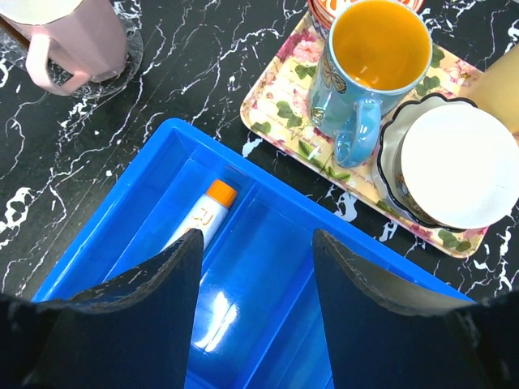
Question: How far laterally do the gripper fingers have to travel to be aligned with the white teal-marked toothpaste tube?
Answer: left by 4.8 cm

Question: Determine the axial distance between the fingertips and the white teal-marked toothpaste tube.
Answer: 10.5 cm

Question: The blue bin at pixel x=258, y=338 within 37 cm of the fingers' ends?
Answer: yes

Question: From the wrist camera view, how far is the pink mug from the fingertips?
Answer: 24.8 cm

